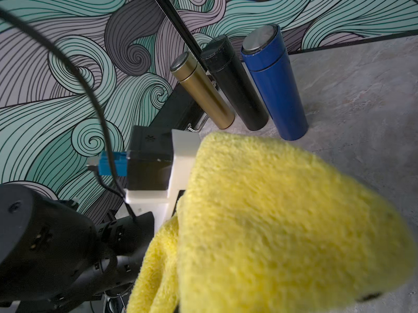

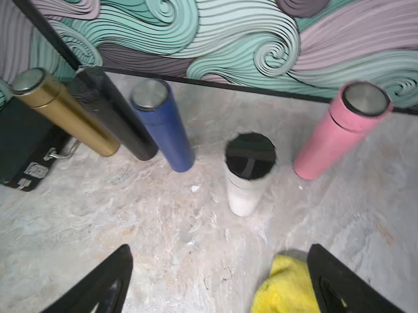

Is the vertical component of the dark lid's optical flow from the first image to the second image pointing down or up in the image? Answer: Down
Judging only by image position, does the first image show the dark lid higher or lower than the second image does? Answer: Higher
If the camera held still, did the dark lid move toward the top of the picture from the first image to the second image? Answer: No
